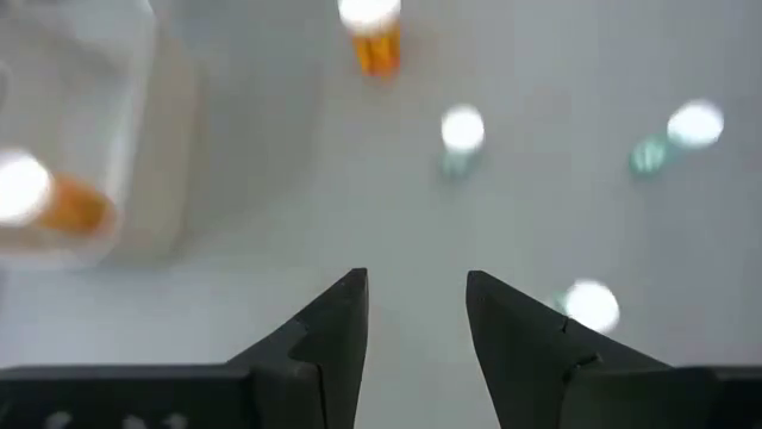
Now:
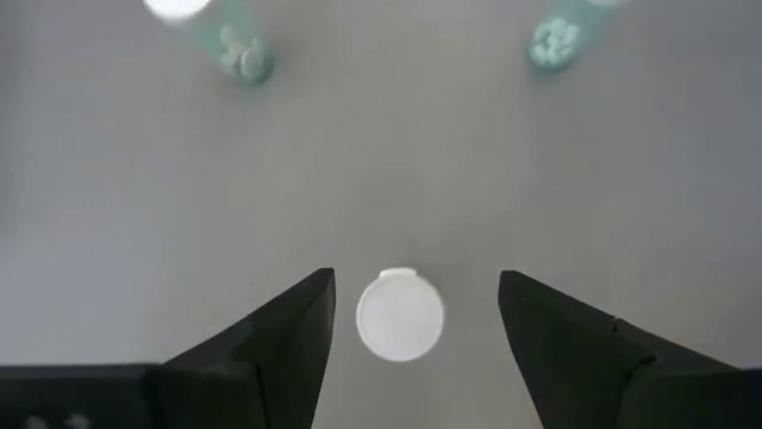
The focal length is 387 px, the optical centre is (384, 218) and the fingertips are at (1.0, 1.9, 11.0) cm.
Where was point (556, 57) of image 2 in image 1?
[650, 167]
